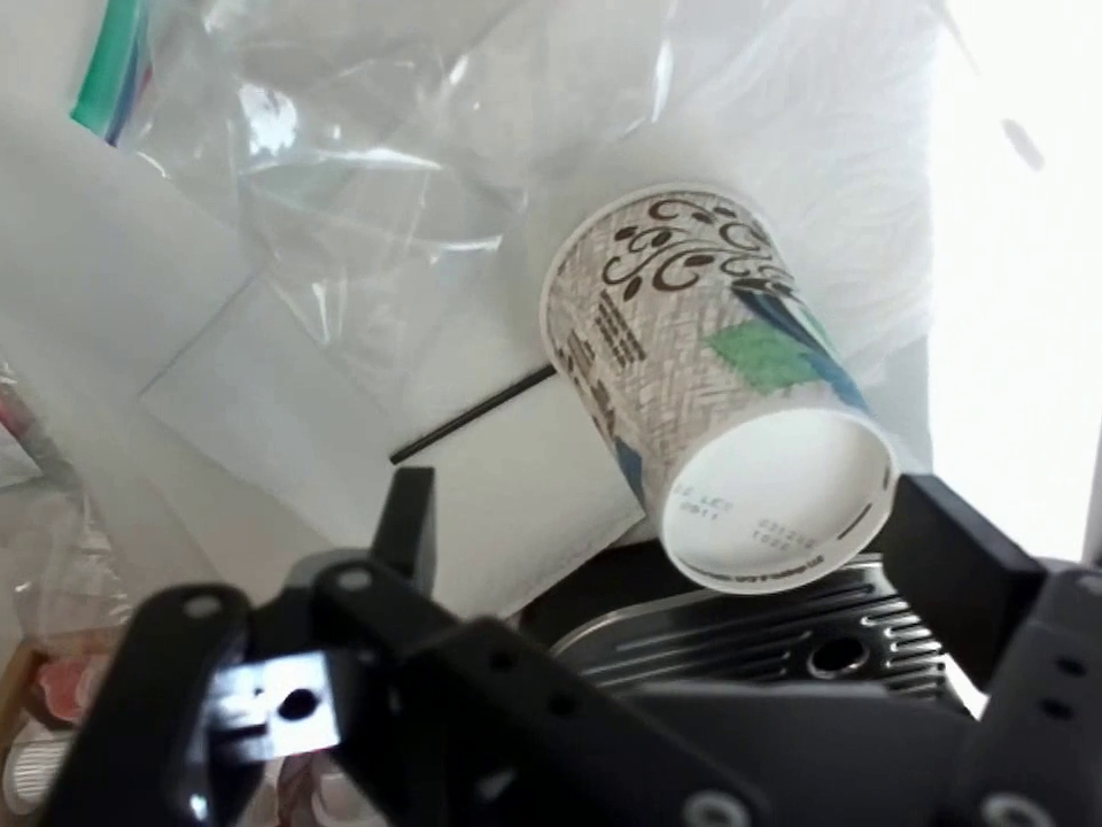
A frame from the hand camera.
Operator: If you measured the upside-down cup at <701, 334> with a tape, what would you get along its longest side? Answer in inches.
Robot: 5.4
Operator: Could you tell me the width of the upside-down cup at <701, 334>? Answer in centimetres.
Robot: 6.6
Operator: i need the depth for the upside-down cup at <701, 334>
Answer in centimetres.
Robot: 22.7
